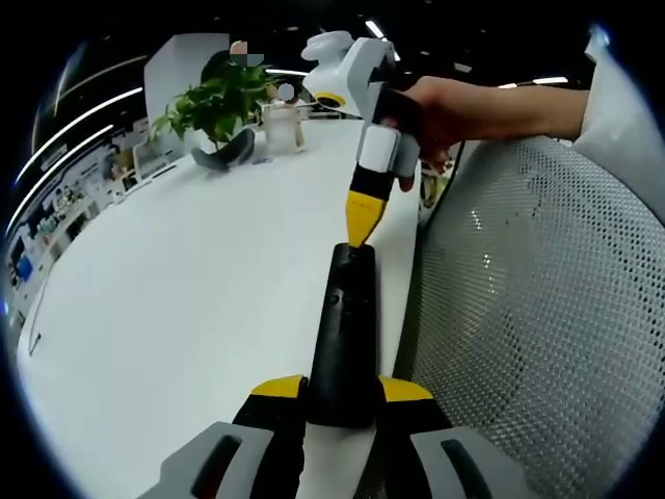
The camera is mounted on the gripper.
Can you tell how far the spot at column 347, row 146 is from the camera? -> About 55.8 centimetres.
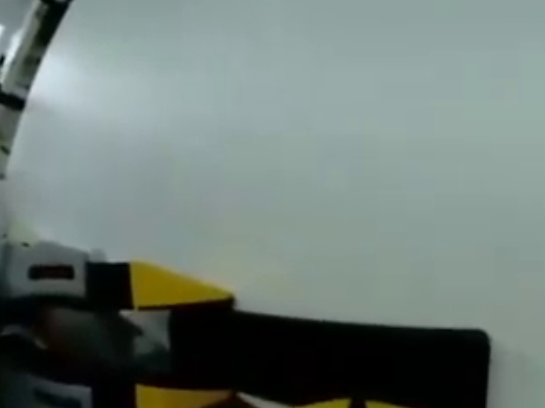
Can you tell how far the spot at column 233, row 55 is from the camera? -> About 23.0 centimetres.
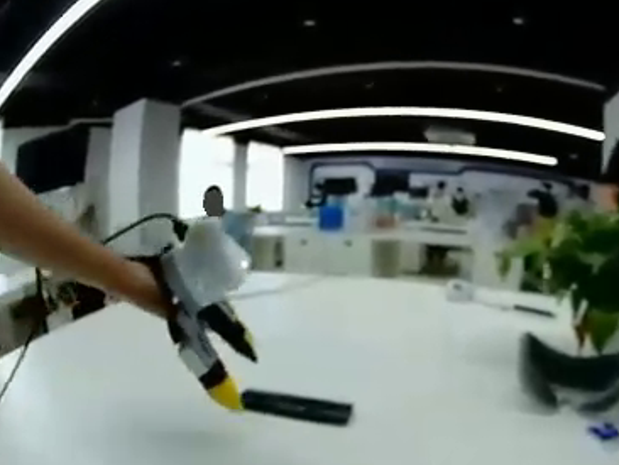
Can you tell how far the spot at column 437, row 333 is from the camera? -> About 64.0 centimetres.
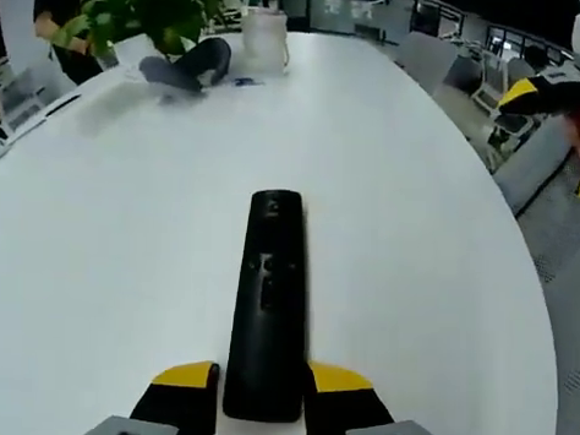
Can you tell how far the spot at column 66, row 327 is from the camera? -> About 11.6 centimetres.
